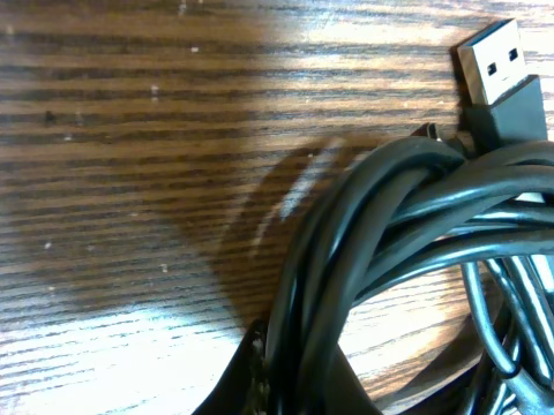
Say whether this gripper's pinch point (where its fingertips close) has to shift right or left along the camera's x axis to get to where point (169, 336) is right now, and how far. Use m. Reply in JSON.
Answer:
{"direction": "left", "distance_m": 0.030}

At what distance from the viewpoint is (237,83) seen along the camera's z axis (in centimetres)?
6.8

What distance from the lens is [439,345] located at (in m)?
0.118

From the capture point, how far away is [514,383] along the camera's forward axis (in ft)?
0.338

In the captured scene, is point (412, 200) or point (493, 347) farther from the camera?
point (493, 347)

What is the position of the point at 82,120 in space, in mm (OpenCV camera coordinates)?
(-33, -15, 65)

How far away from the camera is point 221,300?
3.52 inches

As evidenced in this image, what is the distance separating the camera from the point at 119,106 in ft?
0.214

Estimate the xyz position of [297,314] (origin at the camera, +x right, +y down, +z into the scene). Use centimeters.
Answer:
(0.4, 2.1, 7.4)

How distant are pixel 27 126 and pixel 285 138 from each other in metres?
0.044

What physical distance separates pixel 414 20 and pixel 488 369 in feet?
0.336

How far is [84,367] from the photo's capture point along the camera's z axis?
0.292 ft

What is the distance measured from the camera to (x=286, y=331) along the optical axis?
0.074 m

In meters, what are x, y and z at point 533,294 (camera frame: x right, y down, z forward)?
(0.066, 0.022, 0.092)

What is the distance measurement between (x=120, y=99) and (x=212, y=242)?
0.033 m

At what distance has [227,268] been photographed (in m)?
0.086

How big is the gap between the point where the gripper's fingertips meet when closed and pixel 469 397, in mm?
64

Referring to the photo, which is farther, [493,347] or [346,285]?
[493,347]

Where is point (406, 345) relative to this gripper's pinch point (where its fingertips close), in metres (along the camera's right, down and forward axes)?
(0.036, 0.009, 0.020)

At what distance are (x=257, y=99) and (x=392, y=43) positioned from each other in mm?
28

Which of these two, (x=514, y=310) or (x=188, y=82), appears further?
(x=514, y=310)

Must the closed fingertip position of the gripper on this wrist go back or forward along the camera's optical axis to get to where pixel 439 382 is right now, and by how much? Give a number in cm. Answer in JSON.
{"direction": "forward", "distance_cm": 3.1}

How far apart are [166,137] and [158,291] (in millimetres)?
35

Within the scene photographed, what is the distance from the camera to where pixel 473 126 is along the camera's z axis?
0.263ft

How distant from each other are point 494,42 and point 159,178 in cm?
7.1
